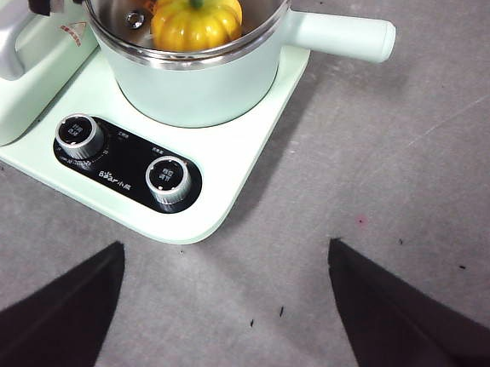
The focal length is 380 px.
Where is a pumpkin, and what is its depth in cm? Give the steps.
Pixel: (197, 15)
Endpoints: (152, 15), (242, 15)
Size in pixels = 242 - 152 = 90 px
True size ≈ 7.6 cm
Distance = focal length × true size / size in pixels = 380 × 7.6 / 90 = 32.1 cm
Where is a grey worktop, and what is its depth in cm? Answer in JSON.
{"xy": [389, 154], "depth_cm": 37.7}
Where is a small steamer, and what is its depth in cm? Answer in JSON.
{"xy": [202, 82], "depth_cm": 27.7}
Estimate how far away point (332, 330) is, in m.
0.311
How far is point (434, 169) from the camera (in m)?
0.369
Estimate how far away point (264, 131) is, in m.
0.330
